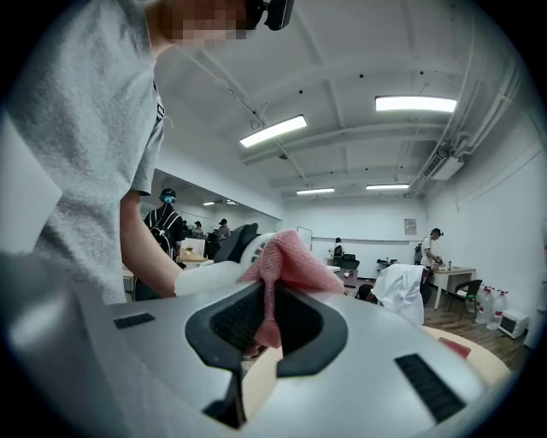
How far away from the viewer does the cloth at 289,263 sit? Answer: ~0.10 m
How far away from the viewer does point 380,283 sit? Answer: ~0.92 m
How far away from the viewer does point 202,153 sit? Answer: ~2.93 m
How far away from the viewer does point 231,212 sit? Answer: ~5.28 m
